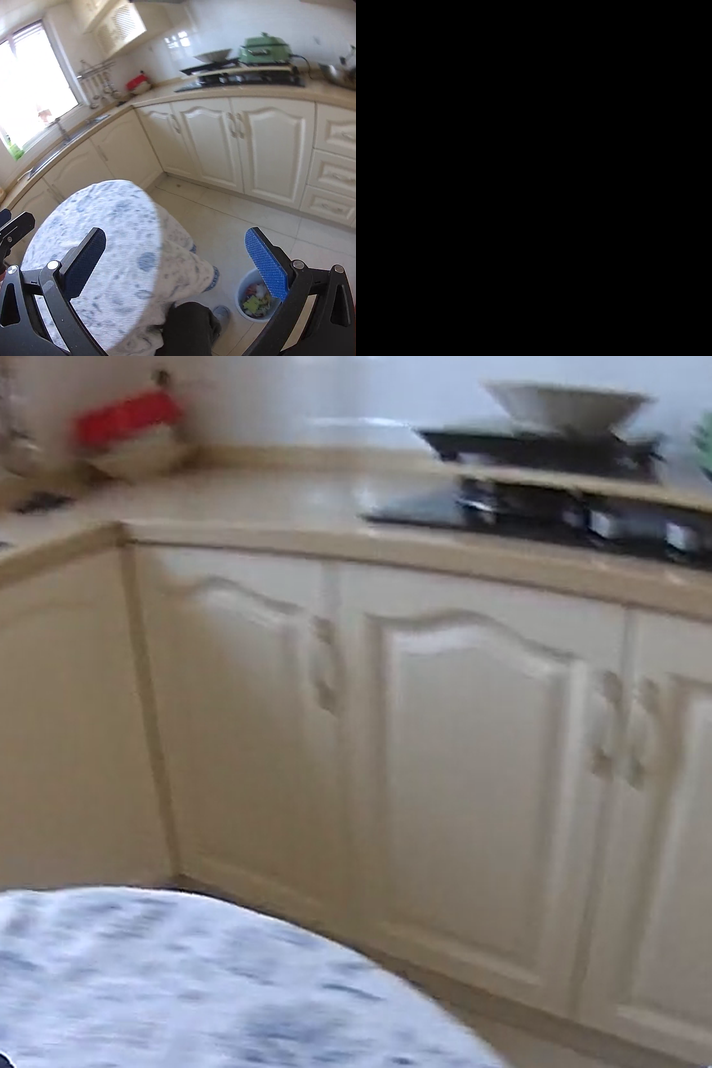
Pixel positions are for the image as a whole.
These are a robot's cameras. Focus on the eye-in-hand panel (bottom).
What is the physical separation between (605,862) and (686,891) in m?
0.113

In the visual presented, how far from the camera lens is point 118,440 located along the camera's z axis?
65.82 inches

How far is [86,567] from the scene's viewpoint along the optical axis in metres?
1.202

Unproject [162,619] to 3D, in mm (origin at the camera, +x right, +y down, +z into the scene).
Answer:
(-305, -150, 1272)

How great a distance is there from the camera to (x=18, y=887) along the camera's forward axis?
1191 millimetres

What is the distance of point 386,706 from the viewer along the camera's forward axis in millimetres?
1101

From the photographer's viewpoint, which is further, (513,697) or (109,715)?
(109,715)

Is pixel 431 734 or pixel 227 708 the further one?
pixel 227 708

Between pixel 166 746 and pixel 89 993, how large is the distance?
3.305 feet

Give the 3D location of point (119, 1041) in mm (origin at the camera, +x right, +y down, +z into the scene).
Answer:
(-117, 159, 367)

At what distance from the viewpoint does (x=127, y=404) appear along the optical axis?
165.1 centimetres

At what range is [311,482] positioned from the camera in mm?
1463

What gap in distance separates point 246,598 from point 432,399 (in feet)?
2.060

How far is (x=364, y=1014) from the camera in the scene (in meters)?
0.382

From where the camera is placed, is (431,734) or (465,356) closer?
(431,734)

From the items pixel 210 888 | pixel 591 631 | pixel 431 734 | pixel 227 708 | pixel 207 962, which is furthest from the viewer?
pixel 210 888

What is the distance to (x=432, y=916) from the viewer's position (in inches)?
47.40

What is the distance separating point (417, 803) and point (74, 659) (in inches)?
22.30

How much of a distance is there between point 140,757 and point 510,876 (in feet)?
2.176

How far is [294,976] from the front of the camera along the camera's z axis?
1.339 feet

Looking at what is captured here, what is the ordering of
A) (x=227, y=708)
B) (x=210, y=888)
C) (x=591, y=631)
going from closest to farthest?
1. (x=591, y=631)
2. (x=227, y=708)
3. (x=210, y=888)

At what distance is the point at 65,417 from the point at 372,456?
2.306 ft

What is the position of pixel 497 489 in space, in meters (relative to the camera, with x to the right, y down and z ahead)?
(0.198, -0.320, 1.128)
